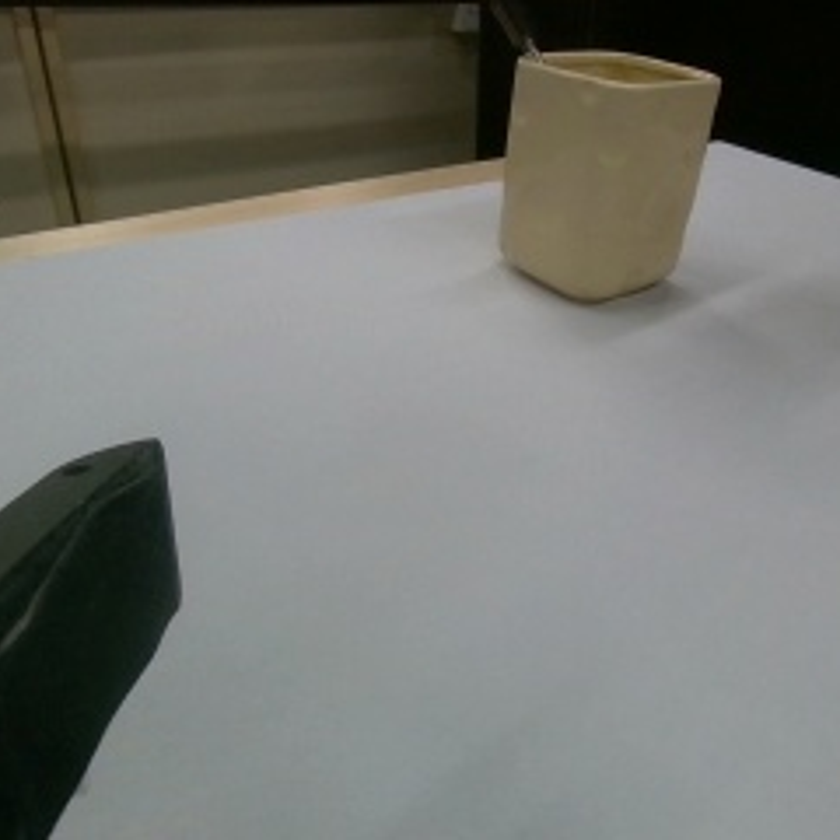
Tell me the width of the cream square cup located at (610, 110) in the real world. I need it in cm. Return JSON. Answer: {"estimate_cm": 9.8}
